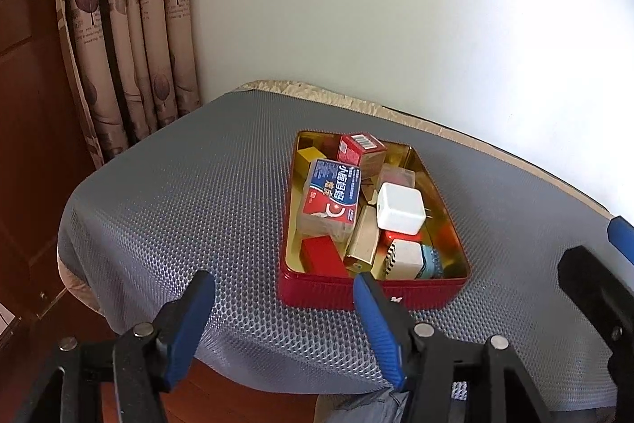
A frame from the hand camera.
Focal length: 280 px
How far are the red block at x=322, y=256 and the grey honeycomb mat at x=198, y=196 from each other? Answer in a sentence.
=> Measured in 3D, the distance from the red block to the grey honeycomb mat is 191 mm.
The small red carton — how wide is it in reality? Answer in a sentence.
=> To fit around the small red carton, the fingers should spread 67 mm.
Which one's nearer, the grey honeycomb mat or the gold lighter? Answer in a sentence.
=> Looking at the grey honeycomb mat and the gold lighter, the camera sits closer to the gold lighter.
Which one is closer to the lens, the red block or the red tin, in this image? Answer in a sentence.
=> In this photo, of the red block and the red tin, the one closer to the camera is the red tin.
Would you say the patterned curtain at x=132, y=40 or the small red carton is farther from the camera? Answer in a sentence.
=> Between the small red carton and the patterned curtain, the one that lies farther from the camera is the patterned curtain.
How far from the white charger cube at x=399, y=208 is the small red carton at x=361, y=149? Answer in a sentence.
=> The distance separating the small red carton and the white charger cube is roughly 93 mm.
